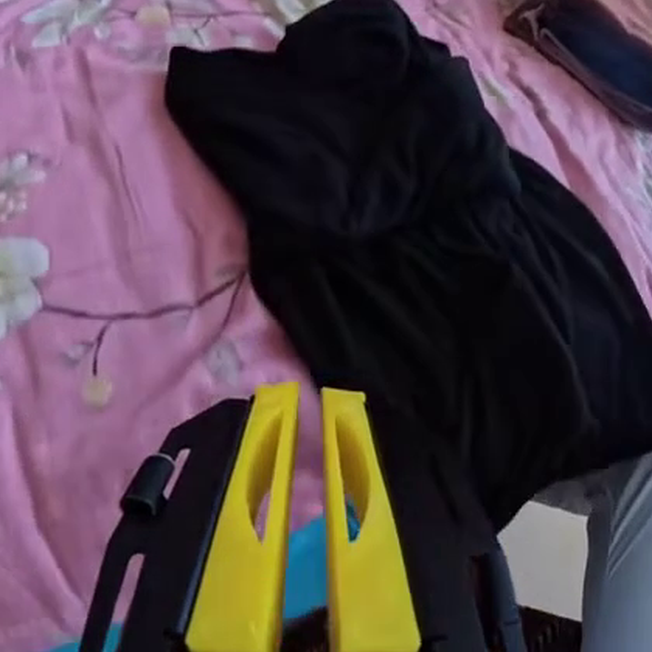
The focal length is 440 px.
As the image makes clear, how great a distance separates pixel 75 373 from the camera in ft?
0.75

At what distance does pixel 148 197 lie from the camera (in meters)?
0.28

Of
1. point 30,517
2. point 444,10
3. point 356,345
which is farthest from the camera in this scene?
point 444,10

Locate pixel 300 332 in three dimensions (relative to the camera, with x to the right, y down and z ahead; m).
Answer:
(-0.016, 0.004, 0.274)

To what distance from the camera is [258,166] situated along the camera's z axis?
295mm

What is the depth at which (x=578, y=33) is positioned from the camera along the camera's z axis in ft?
1.66

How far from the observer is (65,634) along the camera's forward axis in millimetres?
187

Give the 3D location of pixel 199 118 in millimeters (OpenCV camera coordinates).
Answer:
(-93, -157, 304)

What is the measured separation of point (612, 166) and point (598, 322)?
0.27 m

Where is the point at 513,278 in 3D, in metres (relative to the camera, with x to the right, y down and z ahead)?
(0.137, -0.037, 0.306)

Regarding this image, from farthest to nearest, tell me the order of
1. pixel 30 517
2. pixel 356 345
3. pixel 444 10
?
pixel 444 10
pixel 356 345
pixel 30 517

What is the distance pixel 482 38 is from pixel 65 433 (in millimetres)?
635

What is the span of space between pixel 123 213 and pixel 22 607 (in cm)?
25.6

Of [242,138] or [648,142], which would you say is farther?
[648,142]

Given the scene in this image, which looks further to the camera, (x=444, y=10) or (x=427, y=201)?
(x=444, y=10)

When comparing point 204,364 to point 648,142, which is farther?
point 648,142

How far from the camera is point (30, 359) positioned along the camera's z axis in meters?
0.22

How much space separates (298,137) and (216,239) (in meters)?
0.10

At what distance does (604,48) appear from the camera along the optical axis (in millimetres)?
495

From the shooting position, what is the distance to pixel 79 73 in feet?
1.02

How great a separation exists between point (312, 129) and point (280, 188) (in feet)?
0.21

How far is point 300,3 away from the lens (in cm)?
42.1

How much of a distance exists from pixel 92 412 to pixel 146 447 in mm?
38
